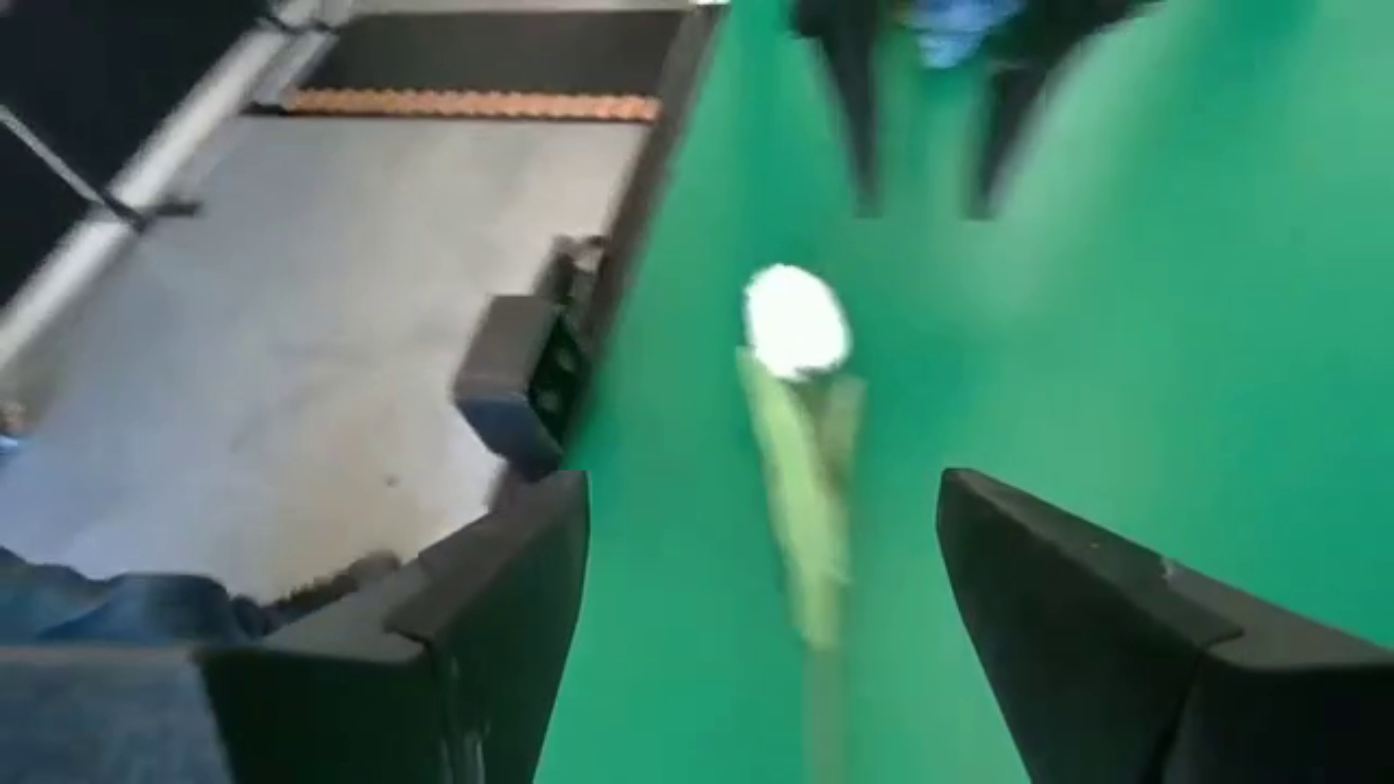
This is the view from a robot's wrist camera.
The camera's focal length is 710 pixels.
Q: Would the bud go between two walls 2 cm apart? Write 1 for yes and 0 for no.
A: 0
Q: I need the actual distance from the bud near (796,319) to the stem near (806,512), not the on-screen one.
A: 7.5 cm
